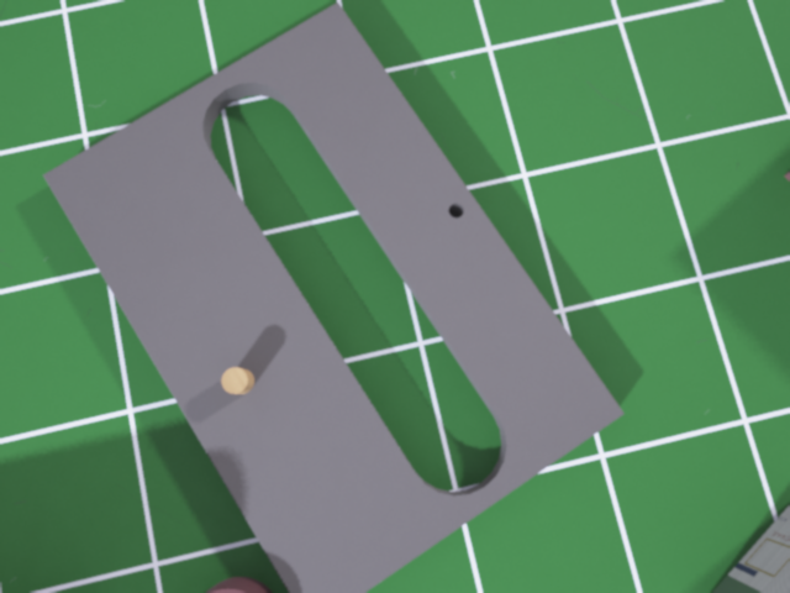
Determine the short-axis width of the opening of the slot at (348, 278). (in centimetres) ~4 cm.
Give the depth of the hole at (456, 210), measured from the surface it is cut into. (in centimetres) ~1 cm.
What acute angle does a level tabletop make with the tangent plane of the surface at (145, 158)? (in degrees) ~0°.
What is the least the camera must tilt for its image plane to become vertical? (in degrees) ~81°.
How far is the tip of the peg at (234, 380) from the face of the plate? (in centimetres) ~1 cm.
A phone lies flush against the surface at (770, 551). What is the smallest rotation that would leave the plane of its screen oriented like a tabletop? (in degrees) ~90°.
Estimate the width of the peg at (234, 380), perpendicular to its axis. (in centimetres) ~1 cm.
